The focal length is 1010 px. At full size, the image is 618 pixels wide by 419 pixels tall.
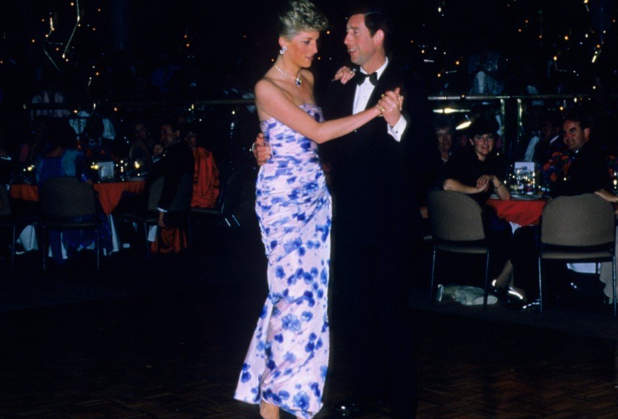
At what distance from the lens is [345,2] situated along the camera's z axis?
36.0 feet

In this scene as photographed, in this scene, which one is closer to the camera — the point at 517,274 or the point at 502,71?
the point at 517,274

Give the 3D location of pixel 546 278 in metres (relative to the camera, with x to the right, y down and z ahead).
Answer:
(1.47, 0.43, 6.32)

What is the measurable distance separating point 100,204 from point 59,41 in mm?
5860

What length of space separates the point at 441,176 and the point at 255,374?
11.0 ft

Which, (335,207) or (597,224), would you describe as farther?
(597,224)

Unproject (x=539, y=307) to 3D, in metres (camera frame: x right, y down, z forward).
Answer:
(1.42, 0.60, 6.25)

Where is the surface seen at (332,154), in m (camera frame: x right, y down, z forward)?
(0.09, -0.21, 3.77)

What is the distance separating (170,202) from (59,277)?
1.09 metres

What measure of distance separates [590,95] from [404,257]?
227 inches

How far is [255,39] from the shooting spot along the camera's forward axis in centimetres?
1241

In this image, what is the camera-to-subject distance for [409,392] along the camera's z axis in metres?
3.62

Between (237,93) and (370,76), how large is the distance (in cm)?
827

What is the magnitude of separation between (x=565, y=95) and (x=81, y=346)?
5.32 metres

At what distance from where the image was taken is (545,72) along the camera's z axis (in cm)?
1097

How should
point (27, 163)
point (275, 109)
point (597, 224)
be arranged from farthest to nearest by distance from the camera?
point (27, 163), point (597, 224), point (275, 109)

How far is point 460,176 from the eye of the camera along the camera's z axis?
259 inches

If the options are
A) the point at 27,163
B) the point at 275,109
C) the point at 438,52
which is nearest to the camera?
the point at 275,109

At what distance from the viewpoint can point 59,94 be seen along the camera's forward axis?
10.7 m

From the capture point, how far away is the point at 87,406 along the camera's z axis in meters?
4.09

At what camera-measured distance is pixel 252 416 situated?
12.9 feet

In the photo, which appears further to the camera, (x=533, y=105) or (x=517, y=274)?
(x=533, y=105)

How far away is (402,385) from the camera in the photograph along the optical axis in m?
3.61
